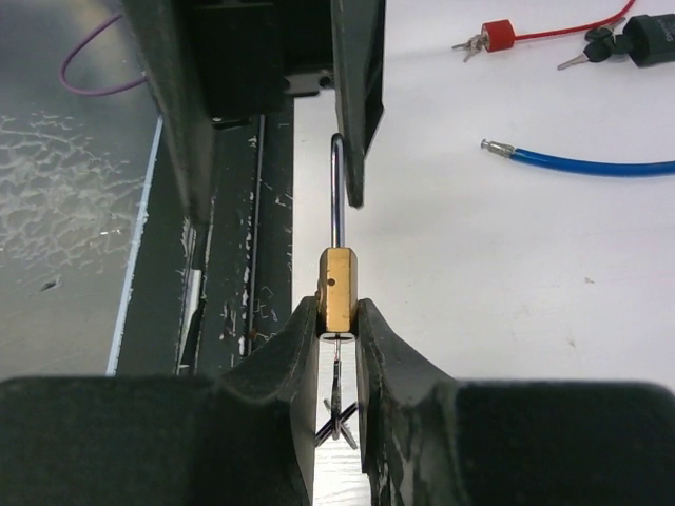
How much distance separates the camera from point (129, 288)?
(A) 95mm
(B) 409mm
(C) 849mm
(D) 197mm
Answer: B
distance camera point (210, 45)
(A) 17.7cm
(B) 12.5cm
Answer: A
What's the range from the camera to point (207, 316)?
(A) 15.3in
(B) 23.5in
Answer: A
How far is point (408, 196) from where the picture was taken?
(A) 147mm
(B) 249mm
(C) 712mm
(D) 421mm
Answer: D
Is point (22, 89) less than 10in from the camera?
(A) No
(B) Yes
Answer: A
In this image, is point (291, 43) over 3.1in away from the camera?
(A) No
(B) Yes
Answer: B
